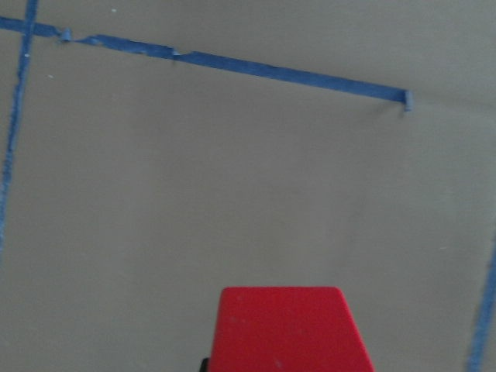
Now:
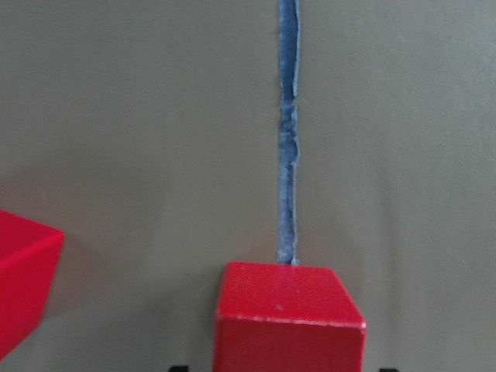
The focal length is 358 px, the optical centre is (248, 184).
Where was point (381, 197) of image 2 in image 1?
[50, 212]
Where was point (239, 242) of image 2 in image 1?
out of view
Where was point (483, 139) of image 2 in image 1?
[107, 193]
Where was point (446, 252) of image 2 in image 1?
[79, 250]
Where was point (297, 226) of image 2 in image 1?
[6, 218]
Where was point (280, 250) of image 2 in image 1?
out of view
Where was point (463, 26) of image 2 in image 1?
[103, 132]
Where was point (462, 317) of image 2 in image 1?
[84, 290]
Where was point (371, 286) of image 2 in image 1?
[38, 259]
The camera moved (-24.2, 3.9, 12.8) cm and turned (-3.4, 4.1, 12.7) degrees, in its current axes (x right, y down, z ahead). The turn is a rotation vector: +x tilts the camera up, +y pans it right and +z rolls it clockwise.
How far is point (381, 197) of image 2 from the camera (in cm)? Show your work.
Same point in image 1: (50, 212)
Lens distortion: small
Without the rotation = (50, 212) rotated by (3.4, -4.1, -12.7) degrees = (26, 239)
Shift in x = 26 - 381 = -355 px
Pixels from centre = 26 - 248 = -222 px
Depth = (focal length * move right - pixels from centre * move ahead) / shift = (358 * (-24.2) - (-222) * 12.8) / (-355) = (-8663.6 - (-2841.6)) / (-355) = -5822 / (-355) = 16.4 cm
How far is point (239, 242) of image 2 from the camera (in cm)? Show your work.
Same point in image 1: out of view, so can't triangulate
Depth by eye: about 16.6 cm
